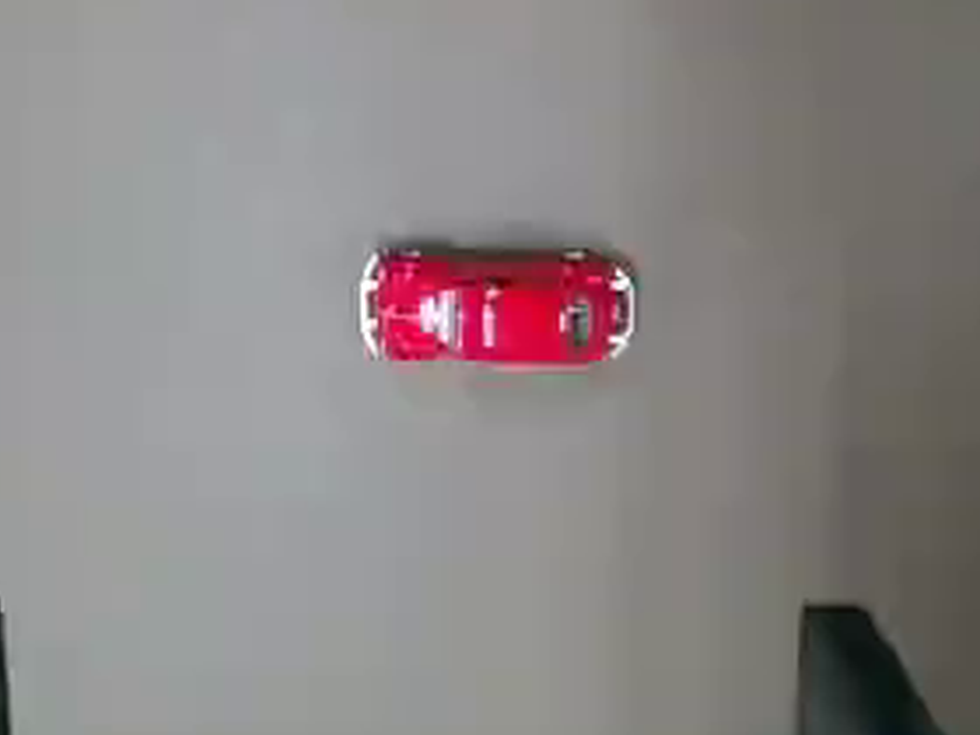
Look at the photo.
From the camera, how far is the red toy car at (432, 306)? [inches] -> 22.5 inches or so.
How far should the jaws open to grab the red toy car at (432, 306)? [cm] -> Maybe 4.4 centimetres.
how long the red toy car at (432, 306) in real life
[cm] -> Around 11.8 centimetres, longest side.
